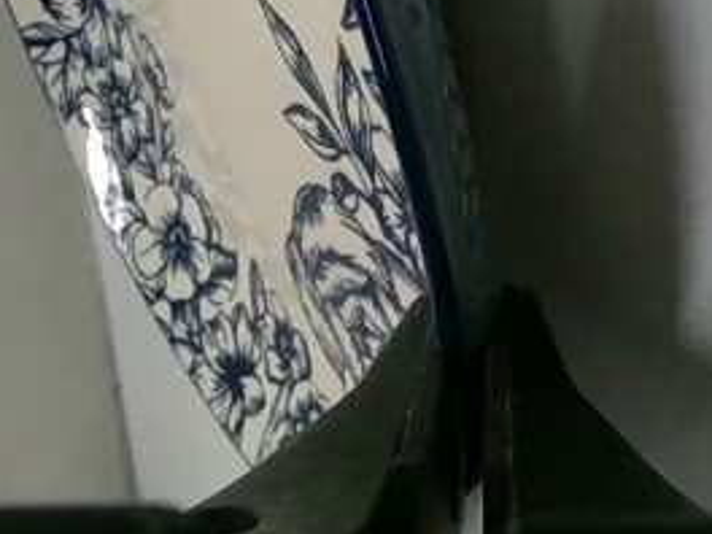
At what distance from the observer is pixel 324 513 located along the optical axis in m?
0.078

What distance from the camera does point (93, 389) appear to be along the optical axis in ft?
2.154

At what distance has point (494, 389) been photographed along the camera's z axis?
0.106m

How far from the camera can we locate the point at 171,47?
0.218 metres

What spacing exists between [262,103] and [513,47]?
0.218ft

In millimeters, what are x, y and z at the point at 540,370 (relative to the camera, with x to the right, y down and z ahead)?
(19, 11, 110)

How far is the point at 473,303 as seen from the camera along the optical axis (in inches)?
4.71

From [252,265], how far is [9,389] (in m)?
0.444

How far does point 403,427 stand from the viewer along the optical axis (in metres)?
0.097

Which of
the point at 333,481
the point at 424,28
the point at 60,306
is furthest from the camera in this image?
the point at 60,306

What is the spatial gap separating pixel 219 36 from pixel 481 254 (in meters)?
0.090

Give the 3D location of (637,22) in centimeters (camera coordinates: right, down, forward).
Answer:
(3.0, -2.6, 10.8)

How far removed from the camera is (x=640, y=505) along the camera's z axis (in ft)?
0.255

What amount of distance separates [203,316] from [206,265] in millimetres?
15

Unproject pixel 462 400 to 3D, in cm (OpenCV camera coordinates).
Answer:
(1.0, 1.3, 10.2)

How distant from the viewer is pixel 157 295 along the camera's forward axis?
0.269 meters

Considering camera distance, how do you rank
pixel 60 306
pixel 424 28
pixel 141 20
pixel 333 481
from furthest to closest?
pixel 60 306 > pixel 141 20 > pixel 424 28 > pixel 333 481

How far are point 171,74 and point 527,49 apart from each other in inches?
4.41

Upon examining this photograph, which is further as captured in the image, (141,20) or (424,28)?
(141,20)

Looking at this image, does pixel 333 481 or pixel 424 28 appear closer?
pixel 333 481

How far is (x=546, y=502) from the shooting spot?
0.257ft
